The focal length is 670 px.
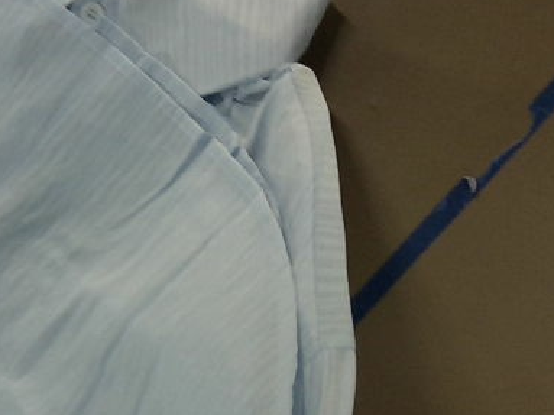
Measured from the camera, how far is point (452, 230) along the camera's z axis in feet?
1.043

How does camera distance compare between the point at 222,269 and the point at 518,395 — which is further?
the point at 518,395

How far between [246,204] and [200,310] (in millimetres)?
51

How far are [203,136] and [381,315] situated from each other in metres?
0.120

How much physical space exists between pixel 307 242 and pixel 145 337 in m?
0.099

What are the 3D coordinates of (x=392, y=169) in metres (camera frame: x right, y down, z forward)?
(0.055, -0.018, 0.321)

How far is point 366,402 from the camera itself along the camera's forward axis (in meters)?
0.324

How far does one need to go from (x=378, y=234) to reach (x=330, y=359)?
108 mm

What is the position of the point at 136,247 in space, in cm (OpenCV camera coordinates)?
(-6.8, 2.0, 32.2)

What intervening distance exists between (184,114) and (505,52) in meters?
0.153

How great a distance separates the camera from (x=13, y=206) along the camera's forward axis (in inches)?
13.21

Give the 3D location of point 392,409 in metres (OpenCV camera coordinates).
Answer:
(0.055, 0.096, 0.322)

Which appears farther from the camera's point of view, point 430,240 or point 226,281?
point 430,240

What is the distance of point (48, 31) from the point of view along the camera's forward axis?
0.332 metres

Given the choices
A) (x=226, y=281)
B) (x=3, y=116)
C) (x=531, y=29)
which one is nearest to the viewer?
(x=226, y=281)

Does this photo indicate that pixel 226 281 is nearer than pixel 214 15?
Yes

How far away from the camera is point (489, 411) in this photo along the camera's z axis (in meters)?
0.317

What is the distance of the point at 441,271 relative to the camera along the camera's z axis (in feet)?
1.046

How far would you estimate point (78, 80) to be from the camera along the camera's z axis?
1.077 ft

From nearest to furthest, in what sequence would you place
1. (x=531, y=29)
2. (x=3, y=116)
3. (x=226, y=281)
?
(x=226, y=281)
(x=531, y=29)
(x=3, y=116)

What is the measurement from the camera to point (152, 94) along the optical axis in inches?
12.66

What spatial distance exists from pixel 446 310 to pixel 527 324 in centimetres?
3.6

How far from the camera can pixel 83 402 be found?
322mm
